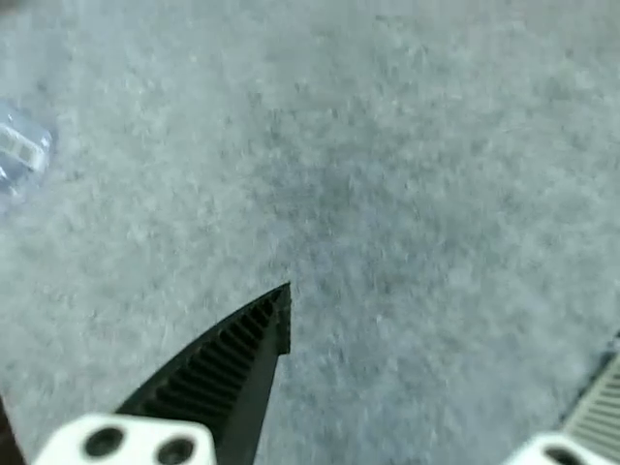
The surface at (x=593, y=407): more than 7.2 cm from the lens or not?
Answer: Yes.
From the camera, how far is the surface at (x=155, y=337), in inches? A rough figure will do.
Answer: About 7 in.
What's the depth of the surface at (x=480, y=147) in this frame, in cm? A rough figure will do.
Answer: 19 cm from the camera.
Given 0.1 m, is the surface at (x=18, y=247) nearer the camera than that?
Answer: No.
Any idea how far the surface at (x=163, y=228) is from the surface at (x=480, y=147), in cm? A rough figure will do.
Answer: It comes to 15 cm.
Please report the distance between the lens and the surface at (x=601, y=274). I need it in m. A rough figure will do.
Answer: I'd estimate 0.16 m.
